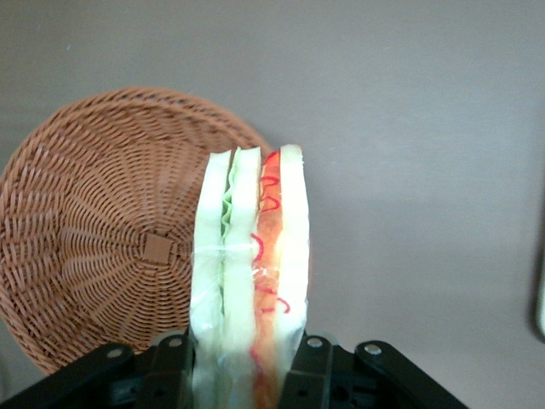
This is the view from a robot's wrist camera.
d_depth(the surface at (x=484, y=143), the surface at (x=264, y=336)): 209 mm.
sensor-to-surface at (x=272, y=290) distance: 124 mm.
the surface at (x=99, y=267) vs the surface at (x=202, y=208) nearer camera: The surface at (x=202, y=208).
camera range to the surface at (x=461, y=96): 322 mm.
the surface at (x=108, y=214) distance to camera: 325 mm.
